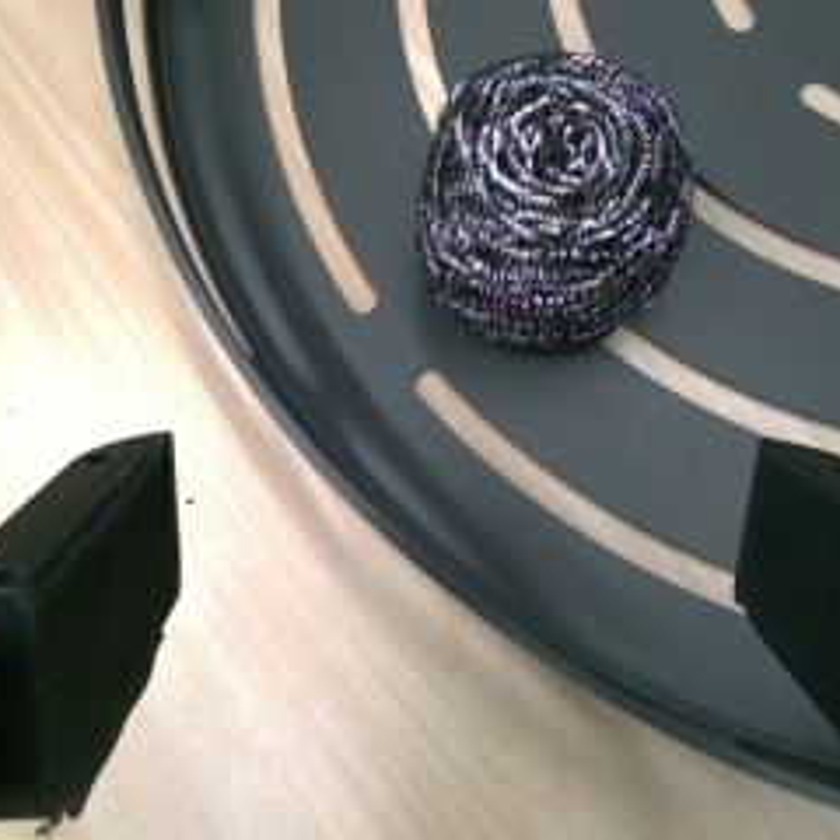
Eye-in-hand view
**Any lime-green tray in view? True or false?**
False.

**Check whether the ball measures more than 130 millimetres from side to side. True or false?**
False.

**Point to the tray, then give the depth in millimeters.**
(799, 225), 183 millimetres

